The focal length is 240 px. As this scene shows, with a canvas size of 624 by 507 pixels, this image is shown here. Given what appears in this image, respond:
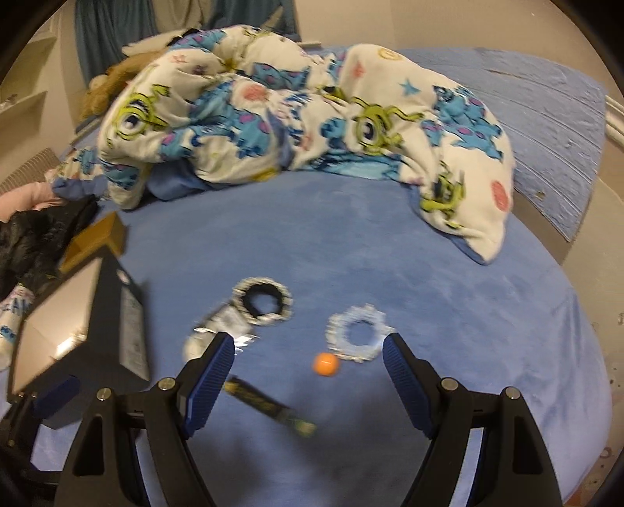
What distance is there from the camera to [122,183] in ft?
1.832

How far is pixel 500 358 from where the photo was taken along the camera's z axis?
187 mm

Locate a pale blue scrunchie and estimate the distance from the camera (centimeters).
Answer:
(357, 332), 25.4 centimeters

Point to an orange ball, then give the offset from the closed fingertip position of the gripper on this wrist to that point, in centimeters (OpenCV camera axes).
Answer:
(325, 364), offset (1.7, 5.6, 9.1)

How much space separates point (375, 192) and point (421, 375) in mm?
441

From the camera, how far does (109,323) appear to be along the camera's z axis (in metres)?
0.211

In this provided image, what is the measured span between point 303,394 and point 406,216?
32.8 centimetres

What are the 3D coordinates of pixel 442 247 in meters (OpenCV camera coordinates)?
(0.205, -0.034, 0.321)

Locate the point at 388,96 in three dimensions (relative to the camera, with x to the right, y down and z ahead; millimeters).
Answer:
(201, -427, 457)

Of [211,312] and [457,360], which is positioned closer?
[457,360]

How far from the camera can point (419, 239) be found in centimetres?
34.1

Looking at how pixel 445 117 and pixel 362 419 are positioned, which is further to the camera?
pixel 445 117

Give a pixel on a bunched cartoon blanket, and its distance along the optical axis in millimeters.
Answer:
(293, 116), 536 millimeters

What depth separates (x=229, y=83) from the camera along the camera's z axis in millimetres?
505

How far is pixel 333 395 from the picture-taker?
0.212 metres

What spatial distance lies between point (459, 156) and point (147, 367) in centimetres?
59.7

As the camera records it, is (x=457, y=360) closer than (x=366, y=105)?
Yes

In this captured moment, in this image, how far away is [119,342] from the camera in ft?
0.709

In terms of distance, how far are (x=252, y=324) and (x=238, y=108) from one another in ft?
1.898

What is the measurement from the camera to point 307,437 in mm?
185

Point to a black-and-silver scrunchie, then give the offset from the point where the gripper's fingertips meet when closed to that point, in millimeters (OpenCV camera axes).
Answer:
(265, 306), offset (-55, 11, 171)

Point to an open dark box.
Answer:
(78, 332)
